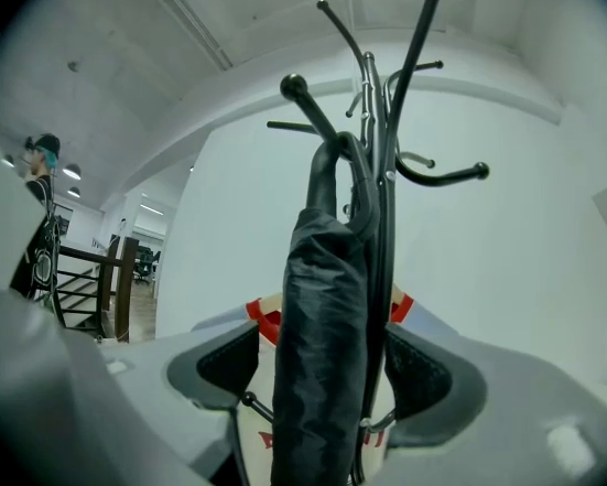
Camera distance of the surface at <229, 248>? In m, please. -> Roughly 0.671 metres
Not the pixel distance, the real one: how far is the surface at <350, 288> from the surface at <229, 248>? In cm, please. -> Roughly 66.0 centimetres
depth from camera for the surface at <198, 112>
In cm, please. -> Roughly 124.8 centimetres
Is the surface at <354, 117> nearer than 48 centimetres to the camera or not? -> No
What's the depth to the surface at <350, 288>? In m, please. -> Roughly 0.103 metres
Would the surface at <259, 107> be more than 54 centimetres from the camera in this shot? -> Yes
